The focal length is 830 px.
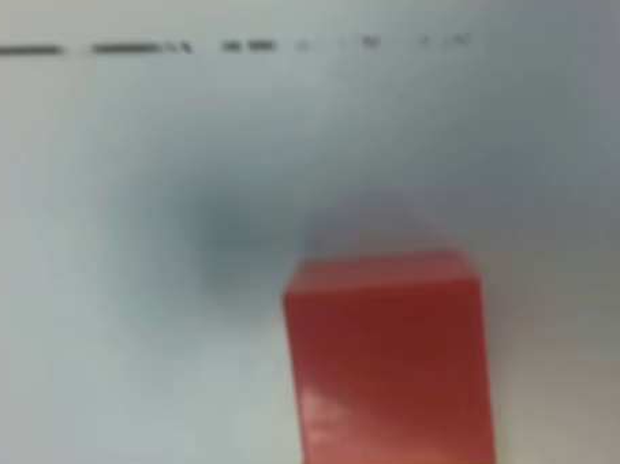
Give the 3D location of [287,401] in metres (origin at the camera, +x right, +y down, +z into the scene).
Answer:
(-0.006, 0.045, 0.220)

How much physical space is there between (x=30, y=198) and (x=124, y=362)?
5.0 centimetres

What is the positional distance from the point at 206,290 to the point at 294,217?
0.030 meters

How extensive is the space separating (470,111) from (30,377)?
0.136 meters

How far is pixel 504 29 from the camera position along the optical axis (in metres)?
0.203

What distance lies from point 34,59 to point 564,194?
13.8 centimetres

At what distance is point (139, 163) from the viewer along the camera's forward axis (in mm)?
215

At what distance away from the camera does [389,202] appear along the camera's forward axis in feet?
0.697

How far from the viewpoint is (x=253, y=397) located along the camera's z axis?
0.720ft

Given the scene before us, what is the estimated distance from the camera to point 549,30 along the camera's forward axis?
20.2 cm

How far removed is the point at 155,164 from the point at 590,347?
0.121m

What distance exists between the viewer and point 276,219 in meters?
0.216

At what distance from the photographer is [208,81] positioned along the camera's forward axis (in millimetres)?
211

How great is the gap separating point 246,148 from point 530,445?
0.353ft

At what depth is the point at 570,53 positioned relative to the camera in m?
0.203

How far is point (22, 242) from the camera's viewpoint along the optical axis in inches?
8.71

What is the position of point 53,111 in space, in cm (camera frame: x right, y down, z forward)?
(-6.7, -3.1, 21.6)

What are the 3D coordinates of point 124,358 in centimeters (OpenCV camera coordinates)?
(-5.0, 3.4, 22.2)
